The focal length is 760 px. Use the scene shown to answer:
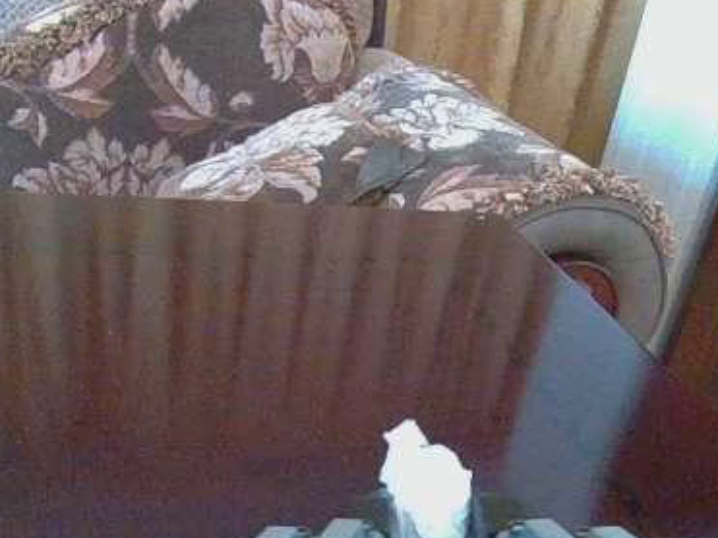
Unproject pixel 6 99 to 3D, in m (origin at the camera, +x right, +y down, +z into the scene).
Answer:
(-0.534, -0.255, 1.201)

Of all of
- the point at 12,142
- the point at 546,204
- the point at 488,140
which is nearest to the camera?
the point at 546,204

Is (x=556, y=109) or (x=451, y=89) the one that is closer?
(x=451, y=89)

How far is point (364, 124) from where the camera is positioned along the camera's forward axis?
108.7 cm

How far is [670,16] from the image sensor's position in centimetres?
181.2

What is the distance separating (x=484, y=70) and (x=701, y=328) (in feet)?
3.231

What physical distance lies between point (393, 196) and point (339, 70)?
0.413 metres

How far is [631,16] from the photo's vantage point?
7.729 feet

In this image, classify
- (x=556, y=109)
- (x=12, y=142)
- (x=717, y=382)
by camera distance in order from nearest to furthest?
(x=12, y=142), (x=717, y=382), (x=556, y=109)

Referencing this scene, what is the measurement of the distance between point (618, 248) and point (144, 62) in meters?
0.791

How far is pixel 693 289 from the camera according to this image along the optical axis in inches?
65.76

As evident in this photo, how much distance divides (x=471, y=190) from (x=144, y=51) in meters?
0.632

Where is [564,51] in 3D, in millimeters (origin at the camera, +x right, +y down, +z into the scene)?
(632, -666, 2366)

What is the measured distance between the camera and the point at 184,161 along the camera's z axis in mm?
1269

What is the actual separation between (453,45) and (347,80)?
3.382 ft

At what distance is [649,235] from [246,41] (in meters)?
0.719

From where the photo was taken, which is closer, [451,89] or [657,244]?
[657,244]

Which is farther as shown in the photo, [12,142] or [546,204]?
[12,142]

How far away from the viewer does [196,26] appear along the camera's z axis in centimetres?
124.9

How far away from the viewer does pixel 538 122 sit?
2430 mm

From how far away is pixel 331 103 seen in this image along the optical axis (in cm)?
132.3

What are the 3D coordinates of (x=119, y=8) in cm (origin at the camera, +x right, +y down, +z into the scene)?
(-37.0, -40.1, 123.1)

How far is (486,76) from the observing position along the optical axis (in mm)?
2240
